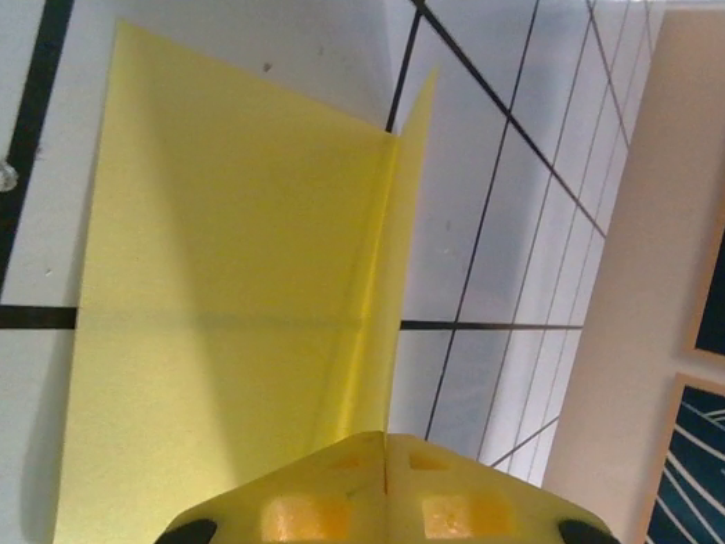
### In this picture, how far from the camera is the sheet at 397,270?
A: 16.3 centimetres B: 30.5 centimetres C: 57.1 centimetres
A

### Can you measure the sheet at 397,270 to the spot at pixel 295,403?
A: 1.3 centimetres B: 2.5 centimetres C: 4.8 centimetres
C

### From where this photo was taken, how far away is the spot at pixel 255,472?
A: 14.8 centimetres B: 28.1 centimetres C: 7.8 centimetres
A

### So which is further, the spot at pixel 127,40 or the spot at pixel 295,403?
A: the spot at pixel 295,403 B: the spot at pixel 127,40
A

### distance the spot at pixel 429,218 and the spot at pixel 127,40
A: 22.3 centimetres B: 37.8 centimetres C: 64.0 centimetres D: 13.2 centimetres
D

